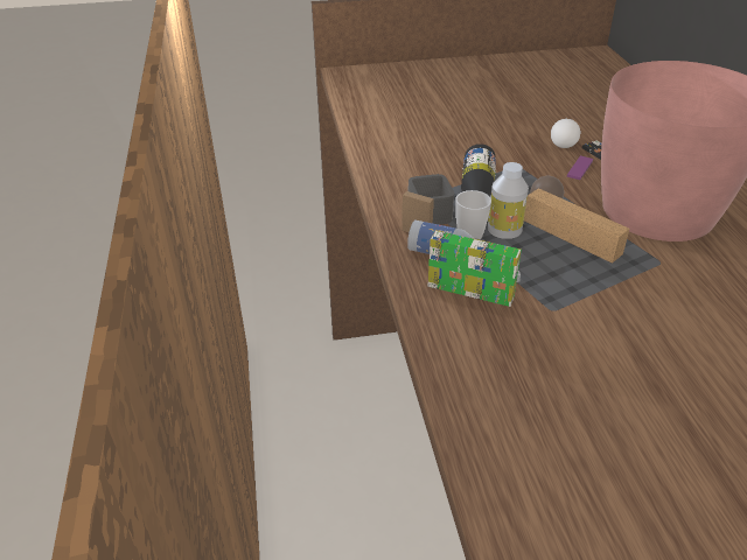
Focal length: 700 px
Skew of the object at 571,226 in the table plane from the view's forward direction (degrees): 44
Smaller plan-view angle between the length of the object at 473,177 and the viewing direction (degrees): 9
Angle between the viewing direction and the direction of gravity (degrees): 51
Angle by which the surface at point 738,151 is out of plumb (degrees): 3
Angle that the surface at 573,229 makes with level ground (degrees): 90
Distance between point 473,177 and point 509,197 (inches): 5
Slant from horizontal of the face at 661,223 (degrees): 77
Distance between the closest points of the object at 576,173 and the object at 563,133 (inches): 1
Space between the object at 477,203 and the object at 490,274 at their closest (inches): 4
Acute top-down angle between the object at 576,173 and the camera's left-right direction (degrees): 60
